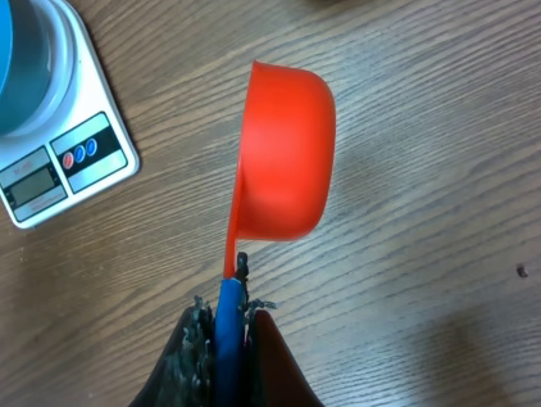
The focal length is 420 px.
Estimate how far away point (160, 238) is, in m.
0.384
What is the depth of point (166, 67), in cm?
38.3
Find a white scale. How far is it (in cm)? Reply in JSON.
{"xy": [66, 155], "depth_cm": 39.2}
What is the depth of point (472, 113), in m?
0.308
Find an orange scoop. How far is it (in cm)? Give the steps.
Position in the image: (287, 130)
Opposite edges: (237, 169), (329, 181)
Size in pixels = √((329 - 237)² + (181 - 169)²) = 93 px
Actual size ≈ 2.8 cm
Depth = focal length × actual size / size in pixels = 420 × 2.8 / 93 = 12.6 cm
